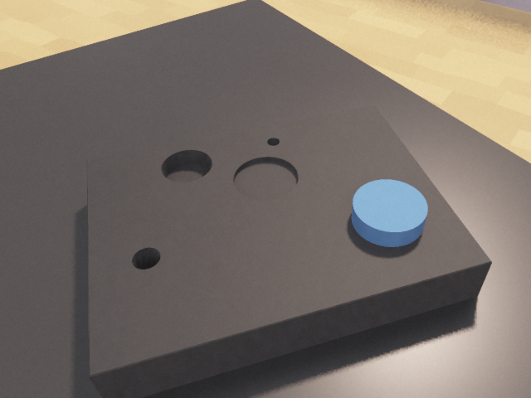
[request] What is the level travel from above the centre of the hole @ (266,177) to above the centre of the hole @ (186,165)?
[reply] 5 cm
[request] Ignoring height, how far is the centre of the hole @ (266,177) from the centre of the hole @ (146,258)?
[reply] 8 cm
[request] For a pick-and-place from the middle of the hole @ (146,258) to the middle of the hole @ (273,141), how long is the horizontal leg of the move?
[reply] 10 cm
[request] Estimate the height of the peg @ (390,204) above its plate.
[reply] 1 cm
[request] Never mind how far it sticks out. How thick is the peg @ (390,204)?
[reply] 4 cm
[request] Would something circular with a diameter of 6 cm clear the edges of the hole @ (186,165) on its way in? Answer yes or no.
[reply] no
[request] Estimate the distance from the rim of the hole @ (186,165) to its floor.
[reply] 1 cm
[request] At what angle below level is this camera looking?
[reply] 44 deg
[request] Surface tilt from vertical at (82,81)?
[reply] 90 deg
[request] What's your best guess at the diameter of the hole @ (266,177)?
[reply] 4 cm
